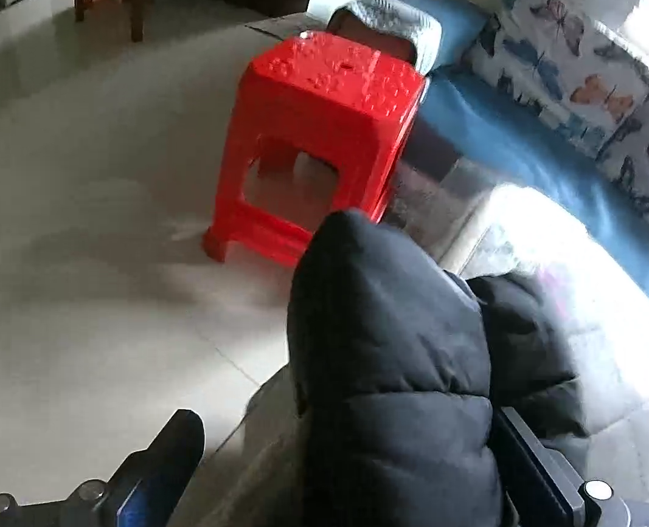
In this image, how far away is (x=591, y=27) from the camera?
0.988 metres

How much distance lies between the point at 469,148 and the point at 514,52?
2.211ft

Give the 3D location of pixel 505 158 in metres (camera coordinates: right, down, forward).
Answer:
(0.574, -0.354, 1.096)

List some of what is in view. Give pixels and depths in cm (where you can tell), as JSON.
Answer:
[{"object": "red plastic stool", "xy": [324, 127]}, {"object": "blue cover", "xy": [524, 144], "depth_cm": 118.2}, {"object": "pale quilted cover", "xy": [615, 345]}, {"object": "black padded sleeve", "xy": [390, 370]}]

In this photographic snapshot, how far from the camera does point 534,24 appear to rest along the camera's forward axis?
3.764 ft

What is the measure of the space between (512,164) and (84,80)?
1.846 m

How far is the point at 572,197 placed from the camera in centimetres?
110.0

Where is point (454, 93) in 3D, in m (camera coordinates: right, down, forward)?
(0.465, -0.642, 1.246)

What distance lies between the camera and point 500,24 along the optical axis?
125.0cm

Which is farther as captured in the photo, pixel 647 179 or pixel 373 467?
pixel 647 179

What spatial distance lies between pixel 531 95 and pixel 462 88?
1.094 feet

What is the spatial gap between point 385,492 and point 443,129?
1178 millimetres

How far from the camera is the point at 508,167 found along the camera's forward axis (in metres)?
1.076

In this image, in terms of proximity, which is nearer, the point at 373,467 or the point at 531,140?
the point at 373,467

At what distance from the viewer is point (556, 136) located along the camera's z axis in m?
1.305

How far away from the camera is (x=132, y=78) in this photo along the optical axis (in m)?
1.420

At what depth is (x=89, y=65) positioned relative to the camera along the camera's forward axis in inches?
57.25
